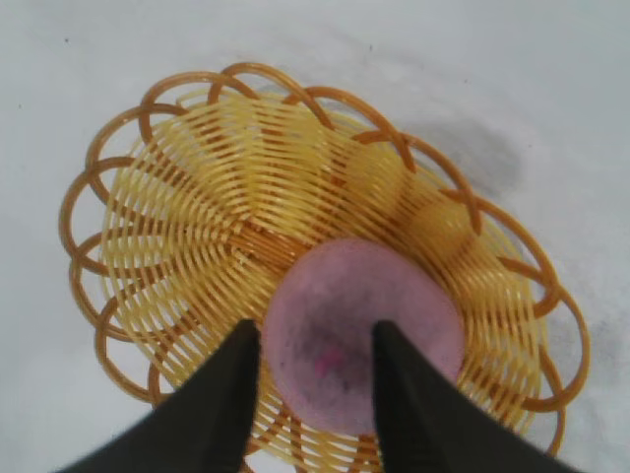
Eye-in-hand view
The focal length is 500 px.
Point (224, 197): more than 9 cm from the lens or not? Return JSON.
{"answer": true}
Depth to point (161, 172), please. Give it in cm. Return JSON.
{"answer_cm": 18.5}
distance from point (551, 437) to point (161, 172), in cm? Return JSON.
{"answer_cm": 16.6}
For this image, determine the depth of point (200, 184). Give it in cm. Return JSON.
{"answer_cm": 18.3}
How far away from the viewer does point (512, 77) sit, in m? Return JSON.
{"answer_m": 0.177}
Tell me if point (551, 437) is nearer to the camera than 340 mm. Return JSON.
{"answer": true}
